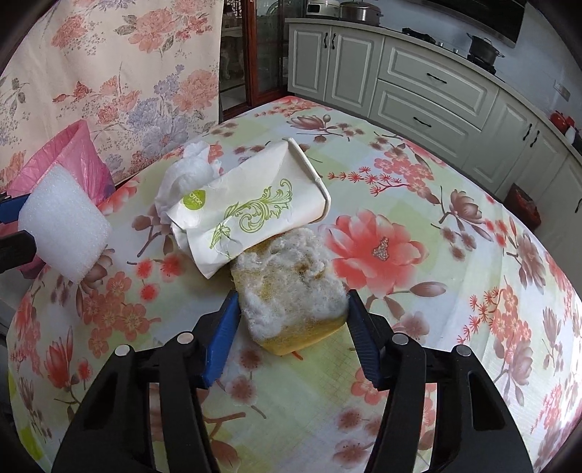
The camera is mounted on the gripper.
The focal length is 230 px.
- From this photo, how wide is the worn yellow sponge at pixel (291, 294)?
- 5.2 centimetres
- Range to the worn yellow sponge at pixel (291, 294)?
- 11.3 centimetres
- Tell me the distance between the worn yellow sponge at pixel (291, 294) and the white tissue at pixel (191, 173).
- 10.5 centimetres
